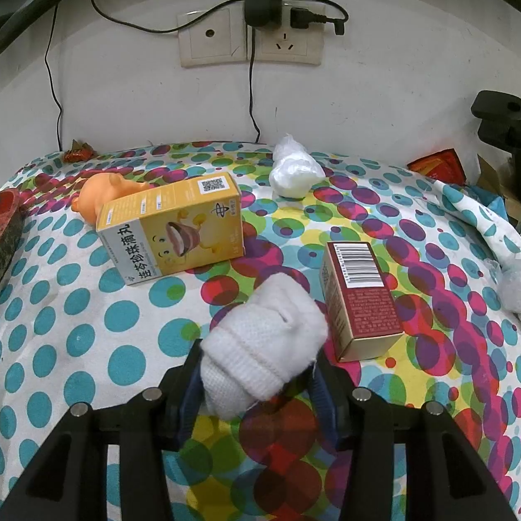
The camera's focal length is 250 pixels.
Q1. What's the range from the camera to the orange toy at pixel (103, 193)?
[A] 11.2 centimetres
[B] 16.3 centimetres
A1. B

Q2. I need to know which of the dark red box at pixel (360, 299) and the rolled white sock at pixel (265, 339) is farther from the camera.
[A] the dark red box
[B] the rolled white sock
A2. A

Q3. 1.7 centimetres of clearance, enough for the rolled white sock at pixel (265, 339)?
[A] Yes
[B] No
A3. B

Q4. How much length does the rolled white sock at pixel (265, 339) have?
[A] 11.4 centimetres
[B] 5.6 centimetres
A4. B

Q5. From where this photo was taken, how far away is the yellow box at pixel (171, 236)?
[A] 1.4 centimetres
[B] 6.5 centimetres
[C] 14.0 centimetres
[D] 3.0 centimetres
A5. C

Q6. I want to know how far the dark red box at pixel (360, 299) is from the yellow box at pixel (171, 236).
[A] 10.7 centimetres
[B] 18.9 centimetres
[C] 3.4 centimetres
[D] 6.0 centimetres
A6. A

